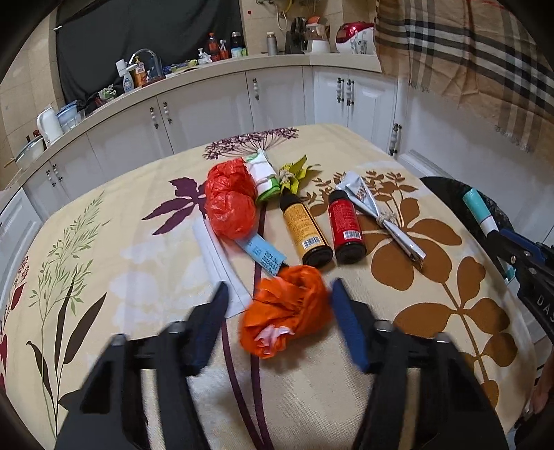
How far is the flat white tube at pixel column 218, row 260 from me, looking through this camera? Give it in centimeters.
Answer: About 16 cm.
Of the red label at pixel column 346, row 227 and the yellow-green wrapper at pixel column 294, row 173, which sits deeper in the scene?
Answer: The yellow-green wrapper sits farther back.
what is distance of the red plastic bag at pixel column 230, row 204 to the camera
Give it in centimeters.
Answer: The depth is 17 cm.
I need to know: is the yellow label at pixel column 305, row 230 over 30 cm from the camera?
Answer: No
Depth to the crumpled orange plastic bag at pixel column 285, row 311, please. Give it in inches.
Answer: 4 in or so.
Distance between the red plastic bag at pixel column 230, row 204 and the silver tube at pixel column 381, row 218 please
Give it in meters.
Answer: My estimate is 0.13 m.
